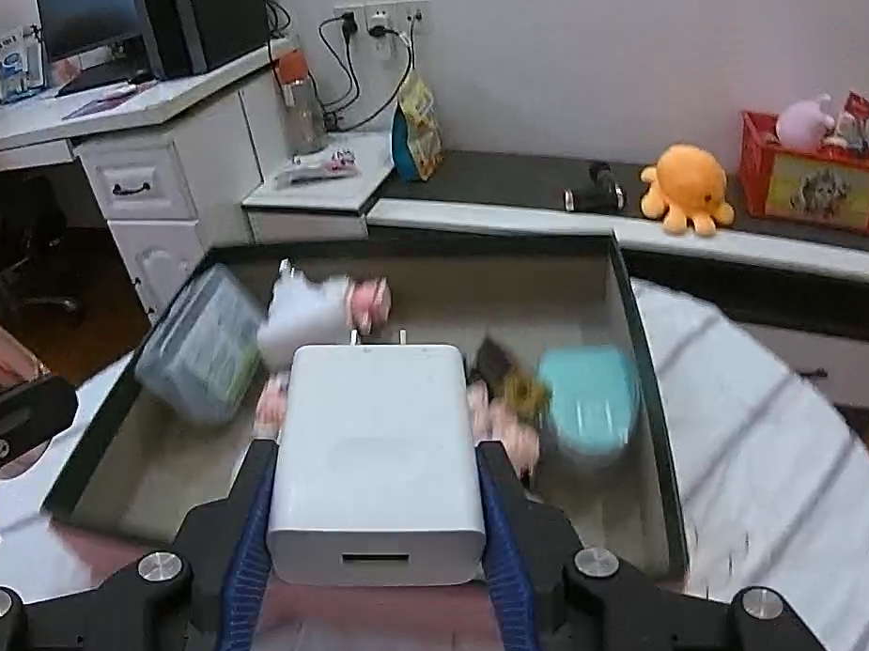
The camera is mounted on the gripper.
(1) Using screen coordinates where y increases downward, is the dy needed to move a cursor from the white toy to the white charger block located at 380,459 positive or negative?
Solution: Positive
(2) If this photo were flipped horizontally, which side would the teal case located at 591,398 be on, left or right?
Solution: Left
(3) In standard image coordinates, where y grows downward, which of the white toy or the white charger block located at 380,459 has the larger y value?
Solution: The white charger block
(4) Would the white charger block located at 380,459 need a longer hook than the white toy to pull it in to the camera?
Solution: No
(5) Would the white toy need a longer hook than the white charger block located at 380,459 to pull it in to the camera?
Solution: Yes
